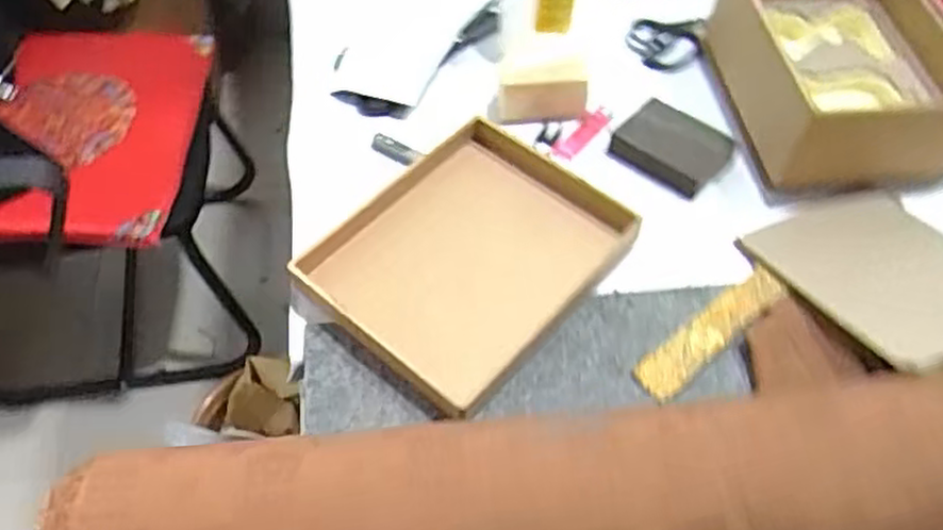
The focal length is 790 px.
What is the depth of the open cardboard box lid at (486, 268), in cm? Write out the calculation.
Edges: (566, 168), (381, 362)
Actual span: about 21.7 cm
Span in pixels = sqrt((566 - 381)^2 + (362 - 168)^2) = 268 px
Depth = focal length * actual span / span in pixels = 790 * 21.7 / 268 = 64.0 cm
